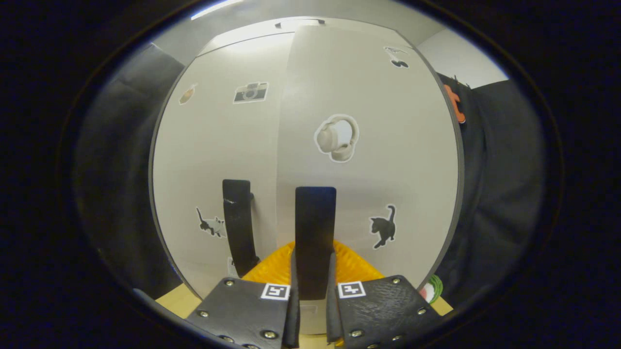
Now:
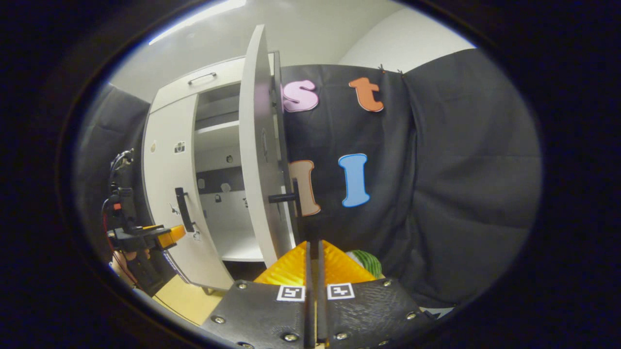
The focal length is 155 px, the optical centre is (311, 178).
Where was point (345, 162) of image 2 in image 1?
hidden
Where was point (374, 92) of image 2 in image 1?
[457, 102]
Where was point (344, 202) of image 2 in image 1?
hidden
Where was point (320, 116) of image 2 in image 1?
hidden
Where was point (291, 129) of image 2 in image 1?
hidden
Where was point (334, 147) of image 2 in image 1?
hidden
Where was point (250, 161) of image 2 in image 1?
moved
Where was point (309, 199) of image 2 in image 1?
hidden
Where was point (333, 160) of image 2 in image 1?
hidden
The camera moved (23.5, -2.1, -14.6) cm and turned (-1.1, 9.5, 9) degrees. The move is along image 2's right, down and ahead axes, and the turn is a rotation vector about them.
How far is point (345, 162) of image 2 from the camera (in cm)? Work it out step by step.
Same point in image 1: hidden, so can't triangulate
Depth ≈ 71.5 cm
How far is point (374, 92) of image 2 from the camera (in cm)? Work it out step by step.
Same point in image 1: (457, 102)
Lens distortion: too large to triangulate
Depth ≈ 66.4 cm
